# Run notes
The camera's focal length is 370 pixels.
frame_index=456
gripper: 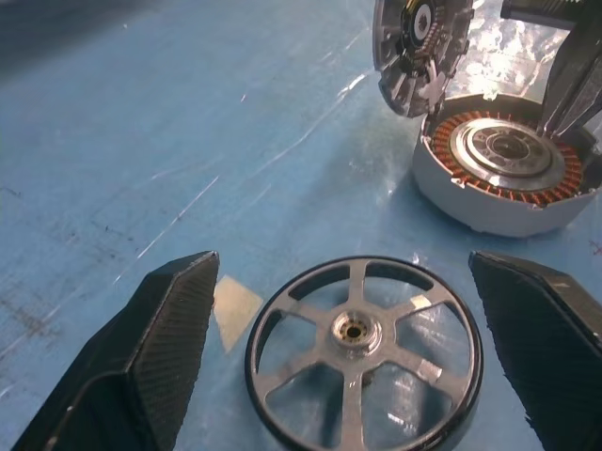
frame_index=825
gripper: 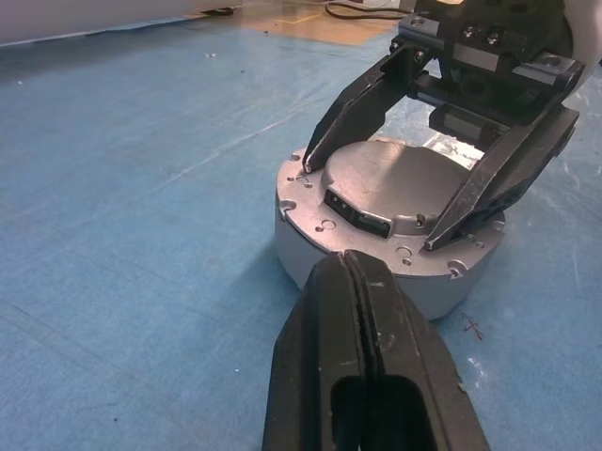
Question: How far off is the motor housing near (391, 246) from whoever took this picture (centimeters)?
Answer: 12.9 cm

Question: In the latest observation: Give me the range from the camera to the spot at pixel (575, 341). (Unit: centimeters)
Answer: 15.4 cm

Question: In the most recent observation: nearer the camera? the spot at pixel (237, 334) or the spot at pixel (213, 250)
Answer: the spot at pixel (237, 334)

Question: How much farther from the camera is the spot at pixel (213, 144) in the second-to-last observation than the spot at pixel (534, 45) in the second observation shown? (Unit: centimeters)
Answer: 11.5 cm

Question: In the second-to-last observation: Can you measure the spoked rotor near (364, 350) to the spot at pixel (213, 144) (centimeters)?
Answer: 17.2 cm

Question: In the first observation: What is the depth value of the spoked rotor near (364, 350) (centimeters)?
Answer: 13.8 cm

